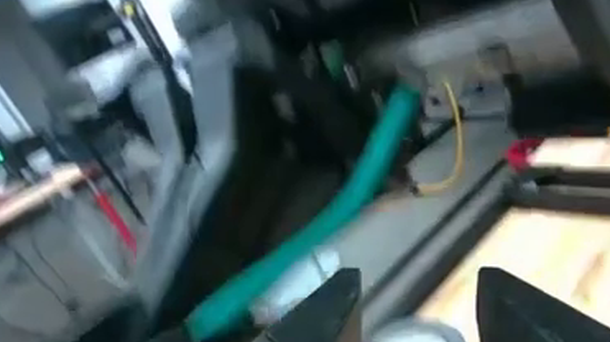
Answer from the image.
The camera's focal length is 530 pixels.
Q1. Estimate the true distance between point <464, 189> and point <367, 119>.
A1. 2487mm.

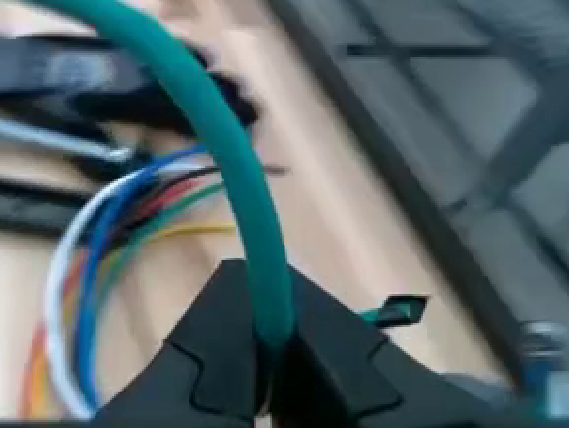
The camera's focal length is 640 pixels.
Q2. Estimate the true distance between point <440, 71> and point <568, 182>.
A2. 544mm.

